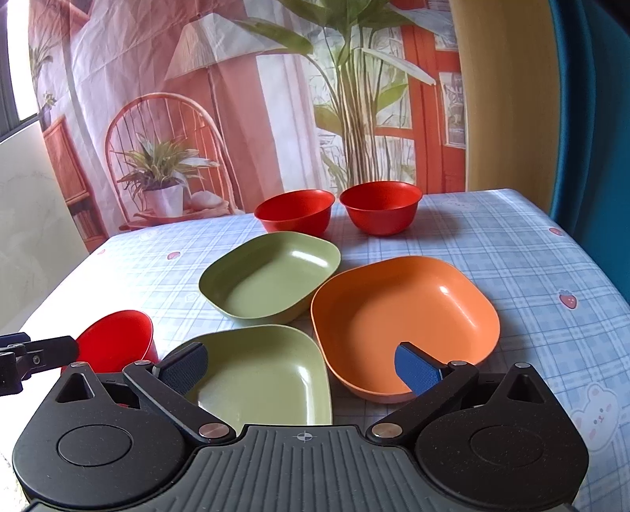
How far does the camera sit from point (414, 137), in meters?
0.493 m
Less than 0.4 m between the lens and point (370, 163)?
no
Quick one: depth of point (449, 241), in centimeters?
35.3 cm
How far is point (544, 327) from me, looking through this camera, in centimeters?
20.6 cm
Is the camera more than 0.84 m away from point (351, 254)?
no
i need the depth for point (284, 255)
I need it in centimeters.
38.2 cm
